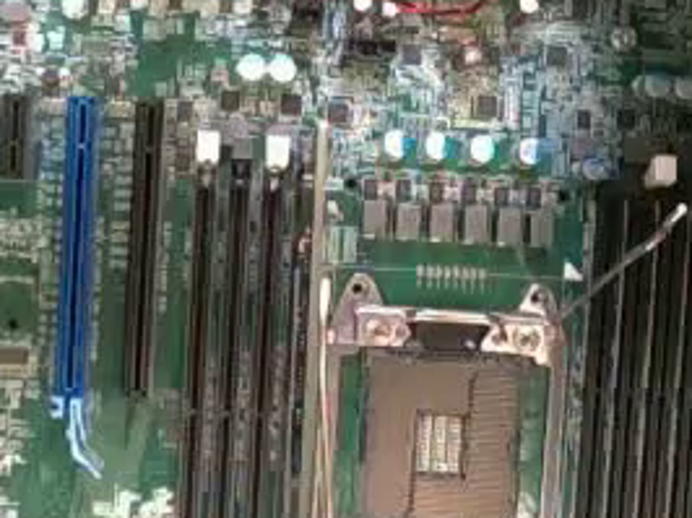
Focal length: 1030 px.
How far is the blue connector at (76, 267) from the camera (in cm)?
31.2
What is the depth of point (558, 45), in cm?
31.6
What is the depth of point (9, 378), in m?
0.317
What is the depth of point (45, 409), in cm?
31.8
